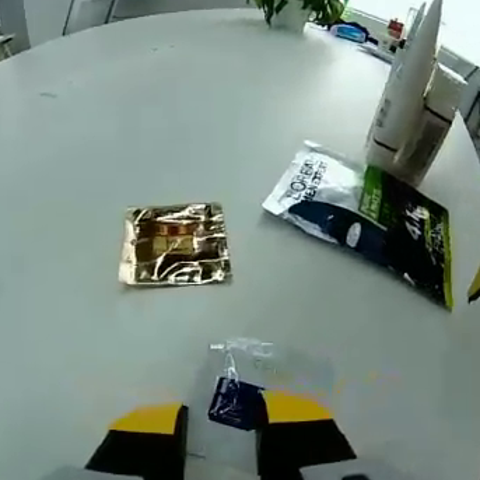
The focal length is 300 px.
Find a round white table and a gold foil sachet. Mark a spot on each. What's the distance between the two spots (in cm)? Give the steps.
Round white table: at (10, 276), depth ≈ 15.6 cm
Gold foil sachet: at (174, 244), depth ≈ 17.8 cm
Offset across the image ≈ 10.7 cm
Depth offset = 17.8 - 15.6 = 2.2 cm
Distance = √(offset across the image² + depth offset²) = √(10.7² + 2.2²) = 10.9 cm
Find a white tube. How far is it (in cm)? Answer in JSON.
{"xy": [410, 80], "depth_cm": 15.8}
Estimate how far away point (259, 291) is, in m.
0.162
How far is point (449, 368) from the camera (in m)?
0.133
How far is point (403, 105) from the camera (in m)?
0.178
